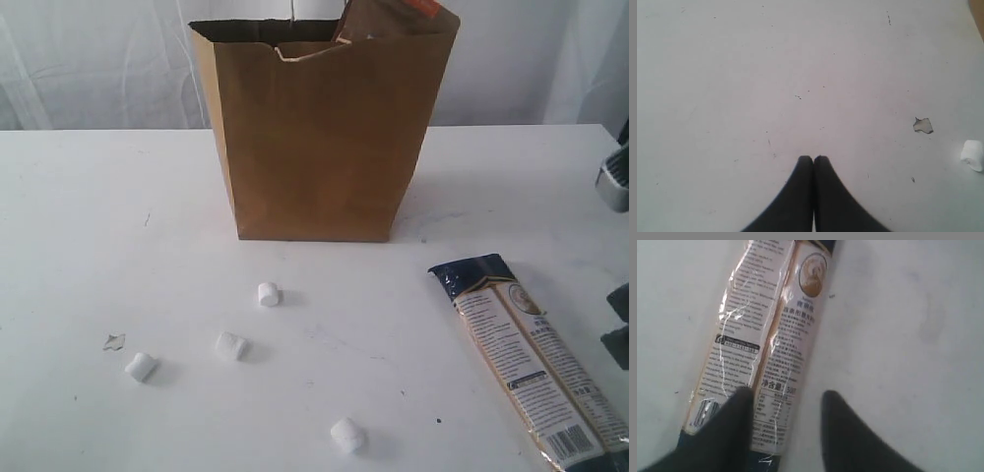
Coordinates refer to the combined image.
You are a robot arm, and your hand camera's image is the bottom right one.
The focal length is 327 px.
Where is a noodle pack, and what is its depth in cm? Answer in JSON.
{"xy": [770, 333], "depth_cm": 29.6}
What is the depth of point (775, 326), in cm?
29.9
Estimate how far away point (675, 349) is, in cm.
30.1
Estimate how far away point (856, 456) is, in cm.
7.7
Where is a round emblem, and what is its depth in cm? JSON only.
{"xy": [811, 272], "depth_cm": 31.8}
